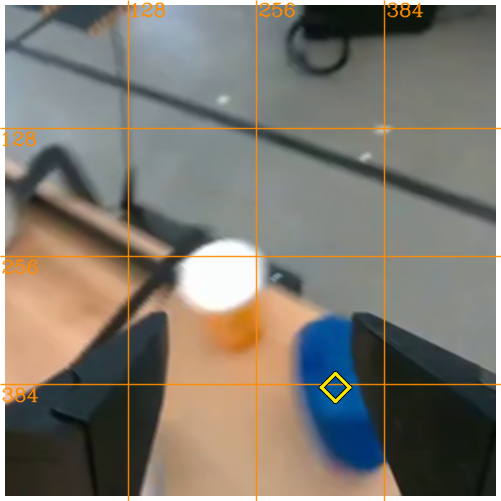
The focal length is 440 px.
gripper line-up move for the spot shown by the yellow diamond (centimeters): right by 3.7 and down by 6.3
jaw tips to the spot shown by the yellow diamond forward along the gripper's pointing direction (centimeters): 5.9
